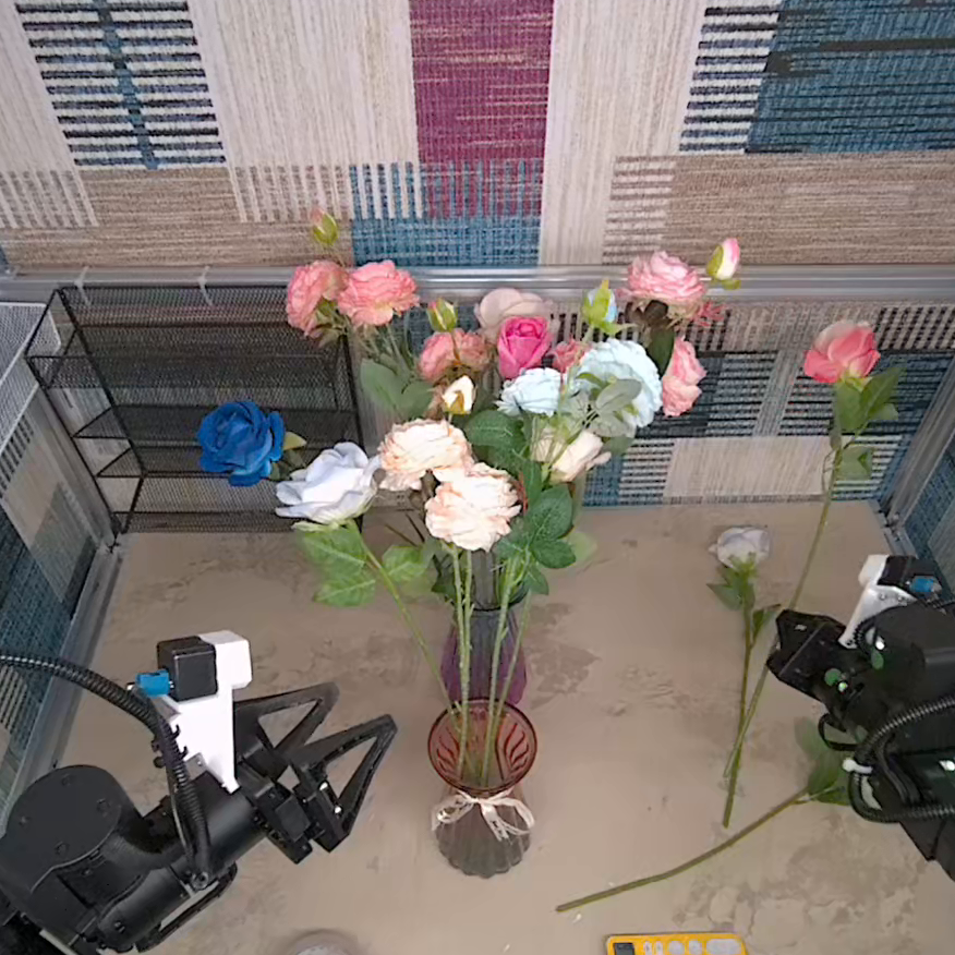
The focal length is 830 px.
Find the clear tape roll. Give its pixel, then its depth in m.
(311, 945), 0.801 m
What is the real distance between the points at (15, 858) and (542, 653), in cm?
74.4
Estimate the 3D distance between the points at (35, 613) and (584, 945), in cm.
79.5
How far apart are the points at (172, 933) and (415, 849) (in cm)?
39.4
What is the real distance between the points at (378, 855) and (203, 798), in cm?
44.5
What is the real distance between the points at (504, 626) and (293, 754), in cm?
28.2
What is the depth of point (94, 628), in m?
1.13
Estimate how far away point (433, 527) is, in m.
0.67
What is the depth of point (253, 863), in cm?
89.4
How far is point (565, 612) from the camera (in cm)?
112.0
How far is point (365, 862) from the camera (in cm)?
89.5
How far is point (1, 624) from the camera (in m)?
0.99
